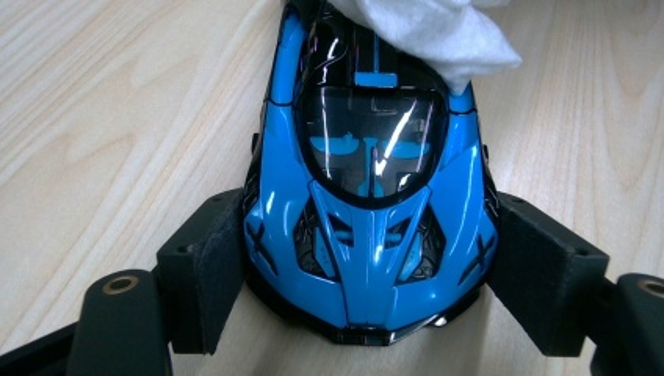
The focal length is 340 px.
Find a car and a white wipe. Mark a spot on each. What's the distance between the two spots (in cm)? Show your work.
Car: pixel (370, 199), depth ~ 8.1 cm
White wipe: pixel (436, 28), depth ~ 8.4 cm
Offset in the image plane ~ 4.6 cm
Depth offset = 8.4 - 8.1 = 0.3 cm
Total distance = sqrt(offset in the image plane**2 + depth offset**2) = sqrt(4.6**2 + 0.3**2) = 4.6 cm
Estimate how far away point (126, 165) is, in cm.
11.8
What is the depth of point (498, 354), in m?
0.095
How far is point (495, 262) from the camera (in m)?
0.083
